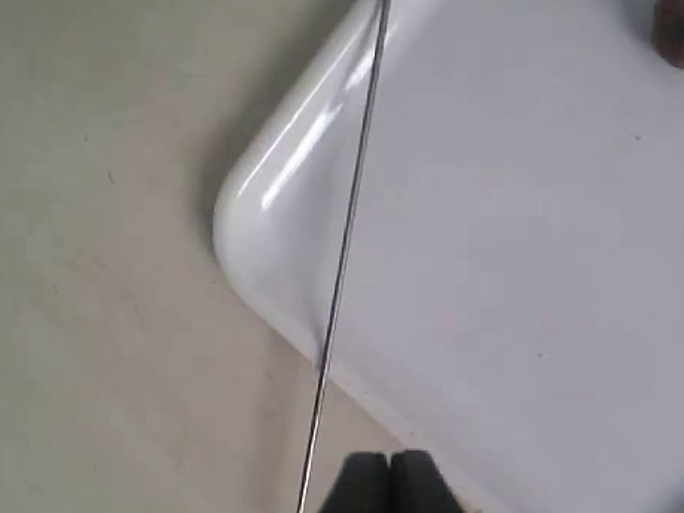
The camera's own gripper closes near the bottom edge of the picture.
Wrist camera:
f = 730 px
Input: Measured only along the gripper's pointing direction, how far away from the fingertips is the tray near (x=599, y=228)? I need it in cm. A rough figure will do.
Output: 12 cm
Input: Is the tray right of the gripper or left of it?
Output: right
